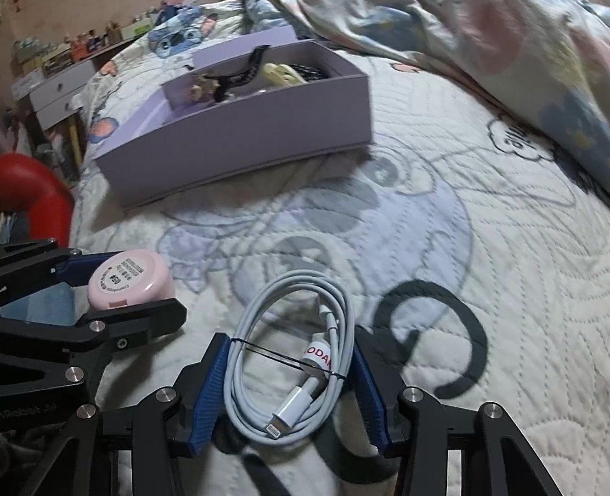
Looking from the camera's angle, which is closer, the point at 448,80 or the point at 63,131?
the point at 448,80

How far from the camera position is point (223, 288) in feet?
0.506

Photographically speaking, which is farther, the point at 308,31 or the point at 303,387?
the point at 308,31

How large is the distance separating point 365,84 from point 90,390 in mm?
226

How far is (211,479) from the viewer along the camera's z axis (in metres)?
0.082

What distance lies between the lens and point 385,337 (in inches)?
5.15

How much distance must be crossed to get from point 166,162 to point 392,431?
0.713 ft

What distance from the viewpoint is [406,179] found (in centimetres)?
20.1

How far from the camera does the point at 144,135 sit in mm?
172

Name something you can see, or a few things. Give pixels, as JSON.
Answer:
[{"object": "coiled white charging cable", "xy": [296, 356]}]

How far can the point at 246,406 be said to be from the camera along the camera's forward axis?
0.092m

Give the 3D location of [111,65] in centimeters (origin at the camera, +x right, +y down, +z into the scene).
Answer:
(-51.0, -51.0, 51.2)

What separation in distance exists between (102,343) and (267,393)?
0.243 ft

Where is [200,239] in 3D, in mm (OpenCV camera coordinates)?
(-70, -6, 182)

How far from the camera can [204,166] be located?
202 millimetres

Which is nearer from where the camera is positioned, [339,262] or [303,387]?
[303,387]

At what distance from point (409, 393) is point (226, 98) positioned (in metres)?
0.343

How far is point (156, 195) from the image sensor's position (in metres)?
0.212
